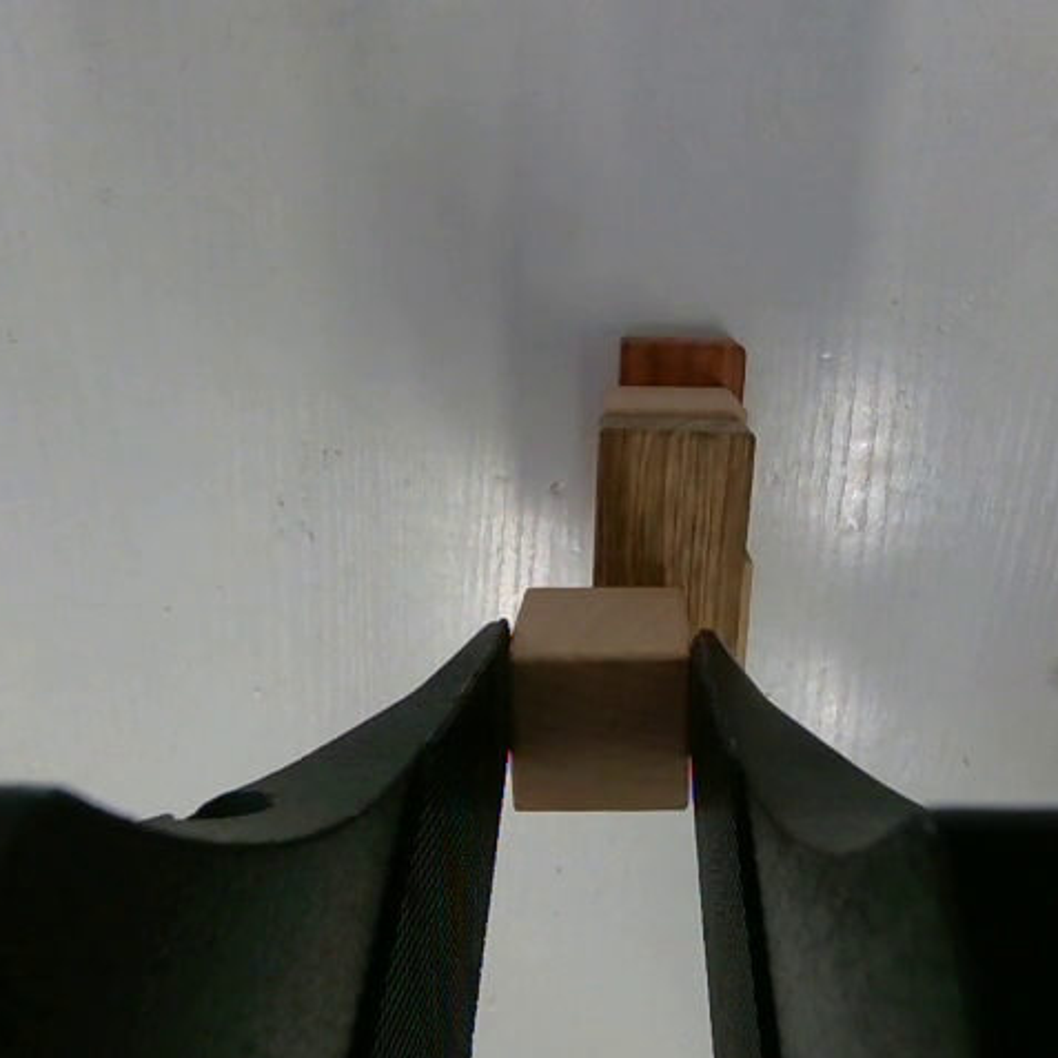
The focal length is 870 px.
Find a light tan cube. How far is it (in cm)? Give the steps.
Pixel: (602, 719)
Edges: (601, 588), (601, 810)
Size in pixels = 810 - 588 = 222 px
True size: about 3.8 cm
Distance = focal length * true size / size in pixels = 870 * 3.8 / 222 = 14.9 cm
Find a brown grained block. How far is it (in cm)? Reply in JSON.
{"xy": [677, 500], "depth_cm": 16.6}
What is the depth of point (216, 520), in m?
0.226
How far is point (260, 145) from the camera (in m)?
0.197
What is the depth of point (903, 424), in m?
0.223
